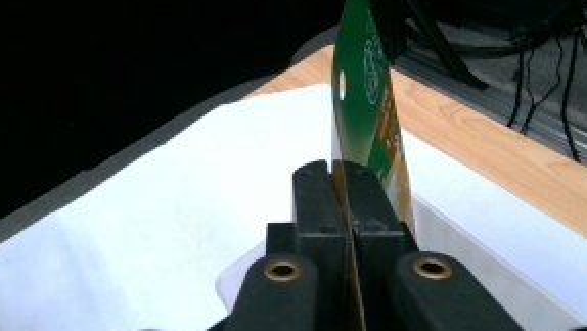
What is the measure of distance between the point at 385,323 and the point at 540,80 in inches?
62.11

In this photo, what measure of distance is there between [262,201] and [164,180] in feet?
0.378

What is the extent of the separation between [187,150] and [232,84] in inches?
48.21

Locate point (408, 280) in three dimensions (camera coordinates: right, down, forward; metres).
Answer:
(0.017, 0.017, 0.067)

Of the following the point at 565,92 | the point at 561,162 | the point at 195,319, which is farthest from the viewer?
the point at 565,92

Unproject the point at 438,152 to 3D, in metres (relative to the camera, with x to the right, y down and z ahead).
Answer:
(0.132, -0.012, 0.404)

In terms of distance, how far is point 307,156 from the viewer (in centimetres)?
43.8

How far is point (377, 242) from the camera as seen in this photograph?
77 mm

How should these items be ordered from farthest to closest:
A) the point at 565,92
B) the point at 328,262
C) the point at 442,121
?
1. the point at 565,92
2. the point at 442,121
3. the point at 328,262

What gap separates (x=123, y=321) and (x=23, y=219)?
1.383 m

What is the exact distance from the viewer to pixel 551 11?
146.8 cm

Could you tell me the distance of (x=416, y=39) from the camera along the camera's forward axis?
1664mm

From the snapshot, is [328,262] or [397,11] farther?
[397,11]

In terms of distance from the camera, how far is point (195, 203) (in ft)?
1.404

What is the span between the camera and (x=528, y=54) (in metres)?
1.513

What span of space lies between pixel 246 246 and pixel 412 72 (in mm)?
1343

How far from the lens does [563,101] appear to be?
1.334 metres

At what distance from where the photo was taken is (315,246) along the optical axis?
7.8 cm

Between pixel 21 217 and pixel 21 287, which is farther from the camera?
pixel 21 217

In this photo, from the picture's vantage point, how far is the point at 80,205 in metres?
0.460

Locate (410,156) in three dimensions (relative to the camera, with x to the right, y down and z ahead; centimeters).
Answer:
(10.7, -0.8, 40.8)

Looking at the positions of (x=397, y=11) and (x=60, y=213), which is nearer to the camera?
(x=60, y=213)

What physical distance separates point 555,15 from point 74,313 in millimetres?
1646
